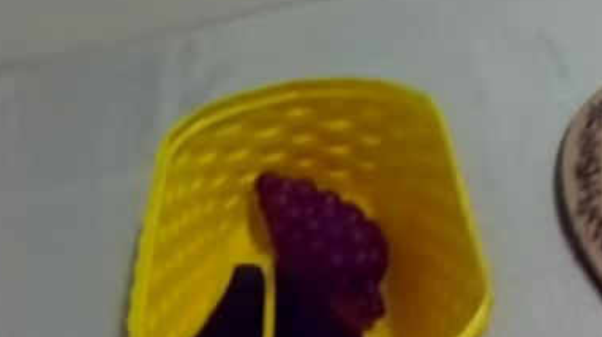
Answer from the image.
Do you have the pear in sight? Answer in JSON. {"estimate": false}
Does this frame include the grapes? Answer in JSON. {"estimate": true}
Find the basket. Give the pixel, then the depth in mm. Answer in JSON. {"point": [198, 168], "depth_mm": 420}
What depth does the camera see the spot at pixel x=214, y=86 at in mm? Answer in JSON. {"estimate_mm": 631}
